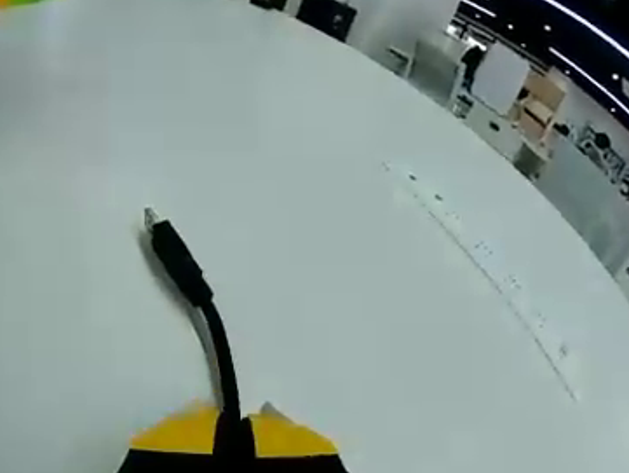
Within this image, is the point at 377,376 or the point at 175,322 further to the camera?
the point at 377,376

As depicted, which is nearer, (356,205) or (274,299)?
(274,299)

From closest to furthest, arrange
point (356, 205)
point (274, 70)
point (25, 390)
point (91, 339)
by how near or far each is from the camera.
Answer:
point (25, 390)
point (91, 339)
point (356, 205)
point (274, 70)

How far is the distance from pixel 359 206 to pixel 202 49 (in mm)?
347

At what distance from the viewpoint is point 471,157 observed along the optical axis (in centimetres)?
62.1

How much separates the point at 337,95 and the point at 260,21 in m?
0.523

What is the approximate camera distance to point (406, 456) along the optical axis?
142 mm

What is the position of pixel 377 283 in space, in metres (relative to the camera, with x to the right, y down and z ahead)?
(0.039, 0.028, 0.223)

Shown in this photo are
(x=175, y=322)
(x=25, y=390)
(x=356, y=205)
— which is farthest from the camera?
(x=356, y=205)

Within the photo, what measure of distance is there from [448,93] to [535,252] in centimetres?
212.0

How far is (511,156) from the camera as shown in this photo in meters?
1.996

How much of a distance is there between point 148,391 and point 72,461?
3.9 cm

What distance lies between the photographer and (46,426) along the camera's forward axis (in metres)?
0.085

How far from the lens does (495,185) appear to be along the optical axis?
0.563 meters

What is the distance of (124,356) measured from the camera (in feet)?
0.393

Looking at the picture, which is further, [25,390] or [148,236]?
[148,236]

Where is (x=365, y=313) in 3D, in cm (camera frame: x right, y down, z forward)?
(2.9, 4.1, 19.9)

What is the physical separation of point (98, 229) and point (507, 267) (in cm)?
35.6

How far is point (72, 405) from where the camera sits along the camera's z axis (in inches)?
3.77

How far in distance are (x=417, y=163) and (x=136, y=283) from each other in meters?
0.370

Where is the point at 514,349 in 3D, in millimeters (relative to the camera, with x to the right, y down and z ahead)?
(157, 83, 243)

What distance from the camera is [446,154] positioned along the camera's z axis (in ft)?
1.767

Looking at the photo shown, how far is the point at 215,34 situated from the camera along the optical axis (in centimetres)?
55.8
